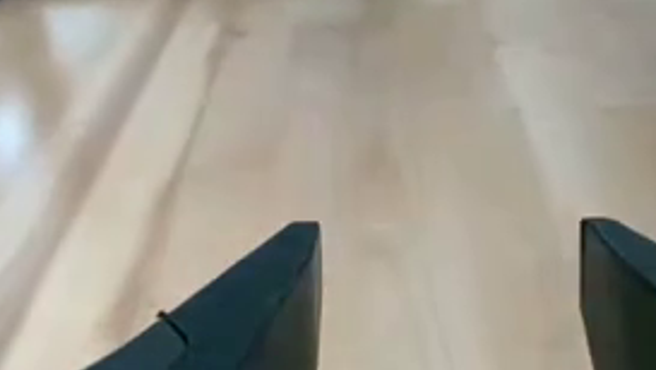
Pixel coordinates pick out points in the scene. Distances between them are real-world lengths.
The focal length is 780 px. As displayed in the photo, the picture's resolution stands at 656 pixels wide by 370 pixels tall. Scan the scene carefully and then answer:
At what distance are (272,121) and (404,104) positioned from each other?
81 mm

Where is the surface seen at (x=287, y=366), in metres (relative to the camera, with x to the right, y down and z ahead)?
(-0.004, 0.019, 0.084)

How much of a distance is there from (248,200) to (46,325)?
4.40 inches

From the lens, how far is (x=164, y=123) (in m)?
0.480

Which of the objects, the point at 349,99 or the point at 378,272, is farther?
the point at 349,99

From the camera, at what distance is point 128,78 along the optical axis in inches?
21.34

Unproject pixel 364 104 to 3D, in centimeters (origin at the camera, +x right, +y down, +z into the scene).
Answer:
(2.3, -5.0, 47.8)

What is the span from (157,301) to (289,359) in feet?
0.906

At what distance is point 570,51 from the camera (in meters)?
0.517

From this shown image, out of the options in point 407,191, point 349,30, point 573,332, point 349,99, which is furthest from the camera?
point 349,30

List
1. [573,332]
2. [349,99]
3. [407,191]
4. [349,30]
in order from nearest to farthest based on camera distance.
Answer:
[573,332], [407,191], [349,99], [349,30]

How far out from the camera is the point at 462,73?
50.3cm

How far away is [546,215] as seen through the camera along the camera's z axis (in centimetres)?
37.3

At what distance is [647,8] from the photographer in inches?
22.61

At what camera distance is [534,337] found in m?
0.312

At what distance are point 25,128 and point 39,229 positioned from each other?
116 millimetres

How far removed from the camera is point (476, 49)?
535 mm

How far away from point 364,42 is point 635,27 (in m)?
0.198

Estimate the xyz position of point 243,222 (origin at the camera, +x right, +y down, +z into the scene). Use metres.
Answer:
(-0.041, 0.018, 0.387)

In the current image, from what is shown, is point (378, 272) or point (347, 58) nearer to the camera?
point (378, 272)

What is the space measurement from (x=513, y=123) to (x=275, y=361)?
385 mm

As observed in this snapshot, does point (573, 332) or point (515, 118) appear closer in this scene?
point (573, 332)

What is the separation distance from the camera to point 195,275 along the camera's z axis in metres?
0.360
